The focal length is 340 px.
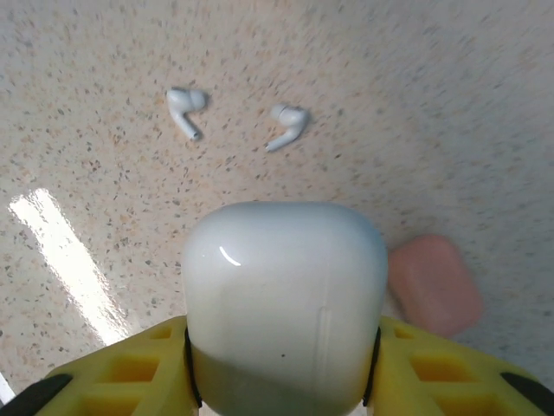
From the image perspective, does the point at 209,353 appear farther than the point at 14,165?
No

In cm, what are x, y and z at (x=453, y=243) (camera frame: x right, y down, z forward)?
(11.4, 2.1, 22.0)

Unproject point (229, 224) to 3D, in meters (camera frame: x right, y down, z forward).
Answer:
(-0.010, 0.003, 0.067)

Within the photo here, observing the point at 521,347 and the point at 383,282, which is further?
the point at 521,347

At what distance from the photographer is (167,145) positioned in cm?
21.0

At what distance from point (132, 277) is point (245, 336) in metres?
0.15

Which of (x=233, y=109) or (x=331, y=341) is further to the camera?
(x=233, y=109)

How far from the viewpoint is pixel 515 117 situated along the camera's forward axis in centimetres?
23.2

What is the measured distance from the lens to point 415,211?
0.22 metres

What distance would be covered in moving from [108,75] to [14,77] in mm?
56

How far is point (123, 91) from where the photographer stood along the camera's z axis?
211mm

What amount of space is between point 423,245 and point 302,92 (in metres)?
0.12

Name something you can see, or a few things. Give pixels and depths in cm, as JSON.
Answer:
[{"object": "salmon-pink case", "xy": [434, 286], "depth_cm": 19.4}, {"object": "earbuds", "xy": [287, 124], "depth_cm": 20.7}]

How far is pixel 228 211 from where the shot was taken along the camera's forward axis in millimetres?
70

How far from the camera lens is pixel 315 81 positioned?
222 mm

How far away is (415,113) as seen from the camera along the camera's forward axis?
0.23 m

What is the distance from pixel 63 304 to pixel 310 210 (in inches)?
7.55

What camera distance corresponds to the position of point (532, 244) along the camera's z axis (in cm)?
22.4
